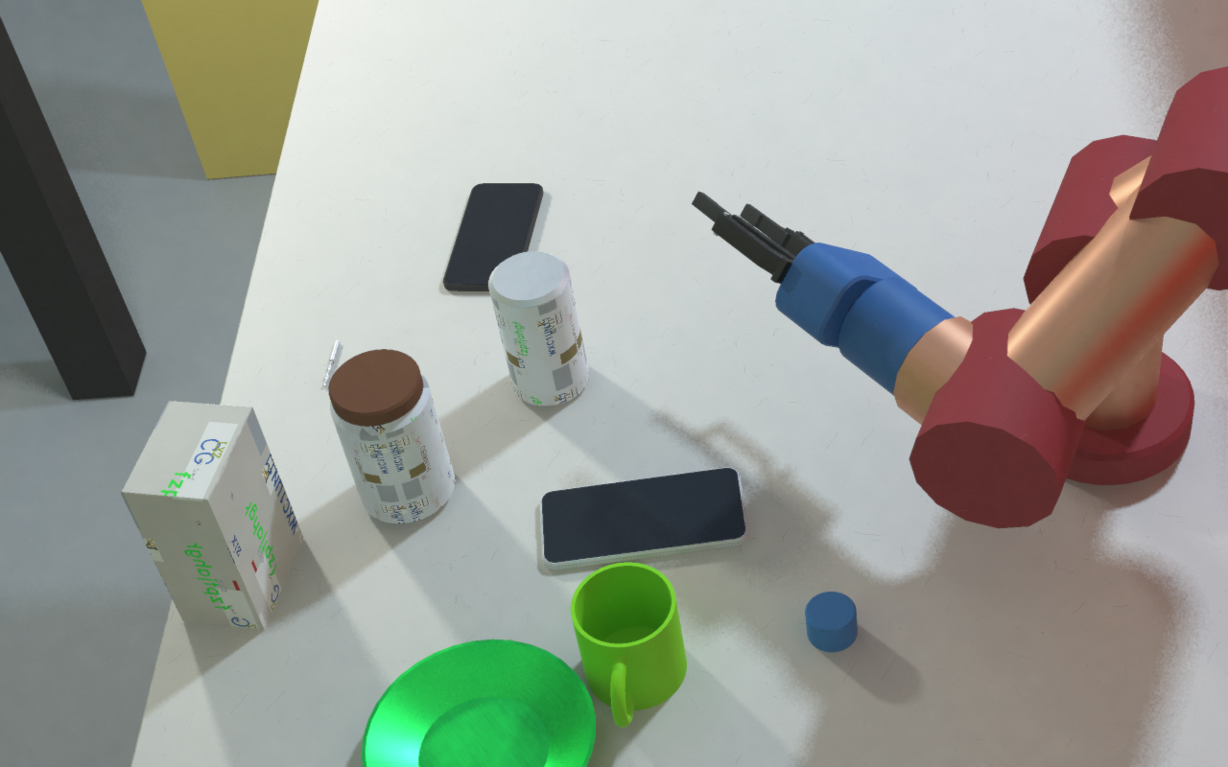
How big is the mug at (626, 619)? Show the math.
Actual span ≈ 10.5 cm
Edges: (613, 564), (647, 707)
Span in the image = √((647 − 613)² + (707 − 564)²) = 147 px
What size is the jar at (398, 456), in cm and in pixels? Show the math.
Actual span ≈ 14.2 cm
Edges: (363, 352), (419, 518)
Span in the image = √((419 − 363)² + (518 − 352)²) = 175 px
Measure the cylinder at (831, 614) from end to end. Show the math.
Actual span ≈ 4.3 cm
Edges: (831, 592), (831, 651)
Span in the image = 651 − 592 = 59 px
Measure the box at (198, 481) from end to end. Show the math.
Actual span ≈ 18.7 cm
Edges: (167, 401), (256, 628)
Span in the image = √((256 − 167)² + (628 − 401)²) = 244 px
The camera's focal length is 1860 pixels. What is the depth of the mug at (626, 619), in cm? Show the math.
Distance from the camera = focal length × actual span / span in the image = 1860 × 10.5 / 147 = 132.9 cm
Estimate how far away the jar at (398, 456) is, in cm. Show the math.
Distance from the camera = focal length × actual span / span in the image = 1860 × 14.2 / 175 = 150.9 cm
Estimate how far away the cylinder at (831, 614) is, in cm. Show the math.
Distance from the camera = focal length × actual span / span in the image = 1860 × 4.3 / 59 = 135.6 cm
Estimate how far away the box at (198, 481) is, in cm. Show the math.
Distance from the camera = focal length × actual span / span in the image = 1860 × 18.7 / 244 = 142.5 cm
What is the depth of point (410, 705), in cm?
134.4
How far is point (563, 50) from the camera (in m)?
1.91
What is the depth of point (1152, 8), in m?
1.83
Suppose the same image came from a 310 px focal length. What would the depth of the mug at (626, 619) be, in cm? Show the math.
Distance from the camera = focal length × actual span / span in the image = 310 × 10.5 / 147 = 22.1 cm
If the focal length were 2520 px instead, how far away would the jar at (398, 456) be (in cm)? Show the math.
Distance from the camera = focal length × actual span / span in the image = 2520 × 14.2 / 175 = 204.5 cm
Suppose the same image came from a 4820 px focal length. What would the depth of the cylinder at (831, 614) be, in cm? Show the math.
Distance from the camera = focal length × actual span / span in the image = 4820 × 4.3 / 59 = 351.3 cm
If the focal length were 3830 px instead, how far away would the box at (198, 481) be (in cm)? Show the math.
Distance from the camera = focal length × actual span / span in the image = 3830 × 18.7 / 244 = 293.5 cm
